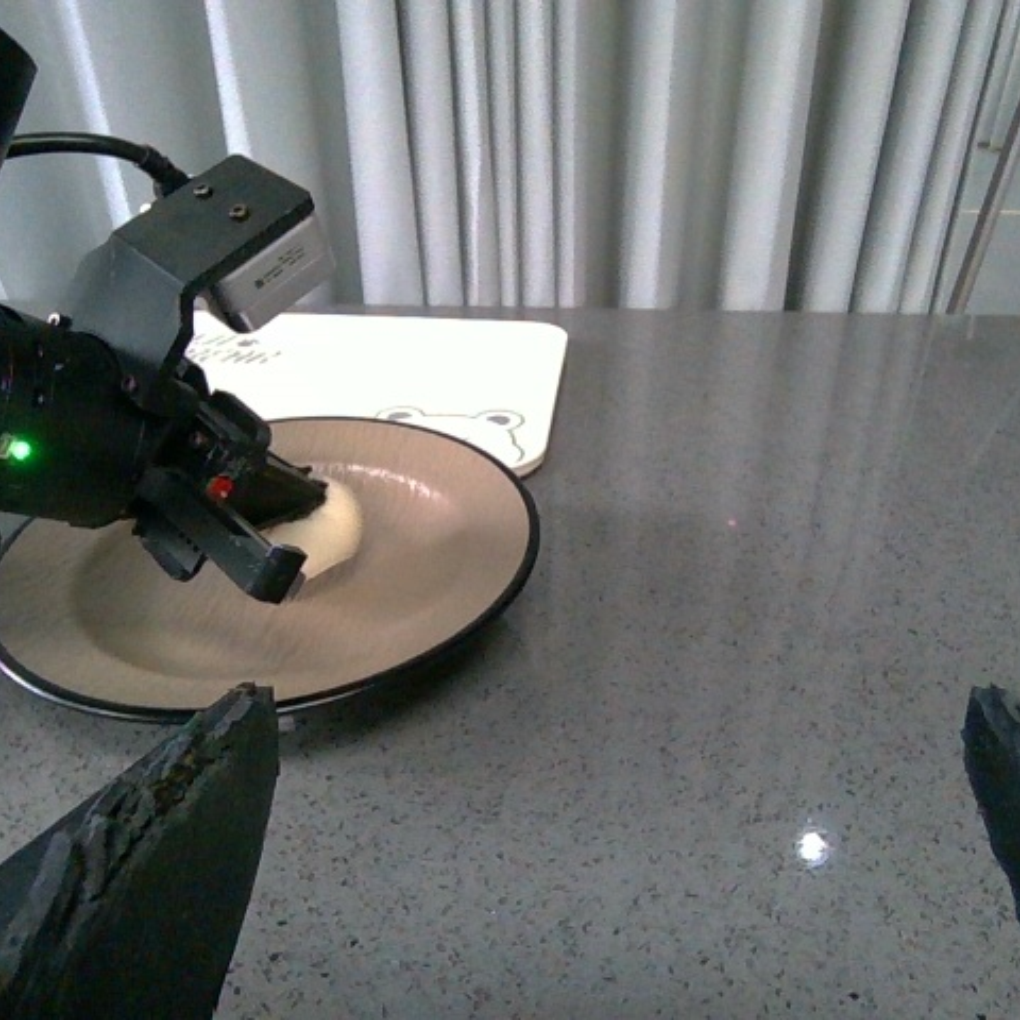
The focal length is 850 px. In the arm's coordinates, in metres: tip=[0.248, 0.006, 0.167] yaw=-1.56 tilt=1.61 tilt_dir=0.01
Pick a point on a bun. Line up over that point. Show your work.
Bun: at (338, 523)
Going straight down, the gripper lands: below the image
Error right in the image ≈ -0.092 m
Error up in the image ≈ 0.230 m
Image right, in the arm's axes = (cos(yaw), sin(yaw)) = (cos(-1.56), sin(-1.56)) = (0.011, -1.000)
Image up, in the arm's axes = (-sin(yaw), cos(yaw)) = (1.000, 0.011)
Move = error right × image right + error up × image up = -0.092 × (0.011, -1.000) + 0.230 × (1.000, 0.011) = (0.229, 0.095) m
Goal = tip + move = (0.248, 0.006) + (0.229, 0.095) = (0.477, 0.101) m
Distance to move = √(0.229² + 0.095²) = 0.248 m
Already lined up (within 0.02 m)? 0.248 ≥ 0.02, so no
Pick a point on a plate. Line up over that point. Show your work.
Plate: at (406, 576)
Going straight down, the gripper lands: below the image
Error right in the image ≈ -0.068 m
Error up in the image ≈ 0.243 m
Image right, in the arm's axes = (cos(yaw), sin(yaw)) = (cos(-1.56), sin(-1.56)) = (0.011, -1.000)
Image up, in the arm's axes = (-sin(yaw), cos(yaw)) = (1.000, 0.011)
Move = error right × image right + error up × image up = -0.068 × (0.011, -1.000) + 0.243 × (1.000, 0.011) = (0.242, 0.071) m
Goal = tip + move = (0.248, 0.006) + (0.242, 0.071) = (0.490, 0.077) m
Distance to move = √(0.242² + 0.071²) = 0.252 m
Already lined up (within 0.02 m)? 0.252 ≥ 0.02, so no
